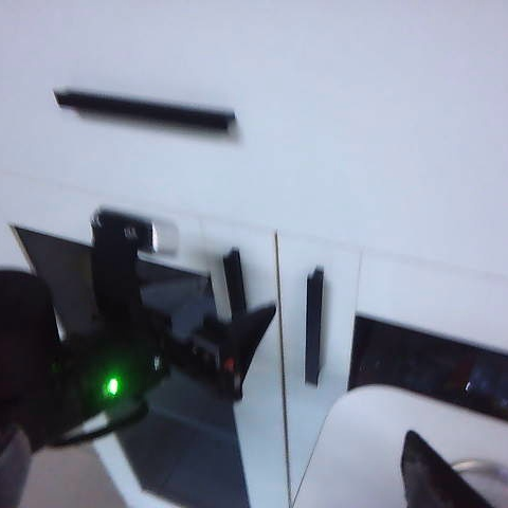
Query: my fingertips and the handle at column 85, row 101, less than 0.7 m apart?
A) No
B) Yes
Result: B) Yes
